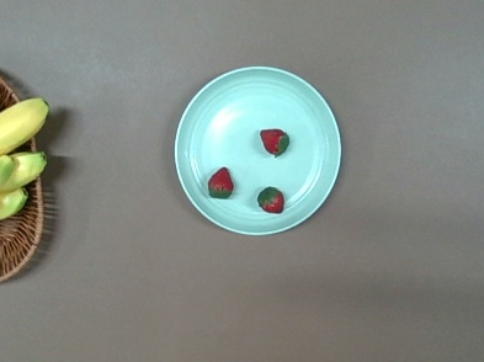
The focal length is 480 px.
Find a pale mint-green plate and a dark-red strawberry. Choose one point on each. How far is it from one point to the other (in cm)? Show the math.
Pale mint-green plate: at (249, 100), depth ≈ 57.5 cm
Dark-red strawberry: at (222, 186), depth ≈ 57.3 cm
Offset across the image ≈ 10.9 cm
Depth offset = 57.5 − 57.3 = 0.2 cm
Distance = √(offset across the image² + depth offset²) = √(10.9² + 0.2²) = 10.9 cm
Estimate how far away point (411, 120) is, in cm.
58.5
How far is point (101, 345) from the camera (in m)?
0.658
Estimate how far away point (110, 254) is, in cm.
62.8
